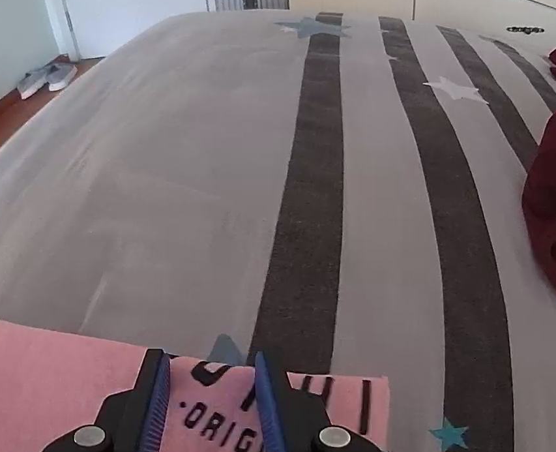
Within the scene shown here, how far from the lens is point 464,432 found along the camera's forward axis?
153 mm

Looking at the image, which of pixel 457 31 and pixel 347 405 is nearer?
pixel 347 405

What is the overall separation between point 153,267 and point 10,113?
1806mm

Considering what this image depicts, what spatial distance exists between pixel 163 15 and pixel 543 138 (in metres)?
1.90

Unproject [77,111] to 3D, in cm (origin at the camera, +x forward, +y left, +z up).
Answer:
(38.2, 21.0, 12.7)

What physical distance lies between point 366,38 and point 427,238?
387 mm

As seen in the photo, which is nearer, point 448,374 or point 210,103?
point 448,374

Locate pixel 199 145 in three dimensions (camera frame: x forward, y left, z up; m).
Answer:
(0.317, 0.062, 0.066)

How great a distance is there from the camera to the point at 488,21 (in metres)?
1.04

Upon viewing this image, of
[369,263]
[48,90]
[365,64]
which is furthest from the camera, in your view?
[48,90]

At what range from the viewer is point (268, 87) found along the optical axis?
0.40 m

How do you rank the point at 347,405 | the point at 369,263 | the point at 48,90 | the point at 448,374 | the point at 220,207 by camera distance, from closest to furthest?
the point at 347,405 → the point at 448,374 → the point at 369,263 → the point at 220,207 → the point at 48,90

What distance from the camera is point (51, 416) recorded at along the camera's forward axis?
0.352 feet

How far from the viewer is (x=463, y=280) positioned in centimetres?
21.7

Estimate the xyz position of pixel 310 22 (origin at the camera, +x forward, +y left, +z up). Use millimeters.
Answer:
(570, -61, 315)

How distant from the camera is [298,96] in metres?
0.38

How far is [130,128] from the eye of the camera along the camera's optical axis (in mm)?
343

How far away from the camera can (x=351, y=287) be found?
215 mm

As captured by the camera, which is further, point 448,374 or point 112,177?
point 112,177

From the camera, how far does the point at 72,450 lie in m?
0.06

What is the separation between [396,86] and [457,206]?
19.0 cm

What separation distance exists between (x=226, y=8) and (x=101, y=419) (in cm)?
146.6

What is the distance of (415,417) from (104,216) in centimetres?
22.7
